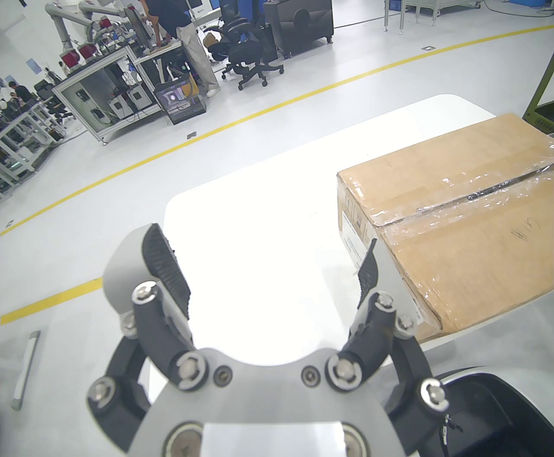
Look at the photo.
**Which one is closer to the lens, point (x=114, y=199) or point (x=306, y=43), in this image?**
point (x=114, y=199)

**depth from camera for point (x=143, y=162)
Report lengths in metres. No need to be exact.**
2.3

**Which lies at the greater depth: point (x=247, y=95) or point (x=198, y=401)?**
point (x=247, y=95)

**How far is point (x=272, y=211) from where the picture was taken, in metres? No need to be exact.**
0.5

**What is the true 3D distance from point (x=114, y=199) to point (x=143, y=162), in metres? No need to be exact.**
0.6

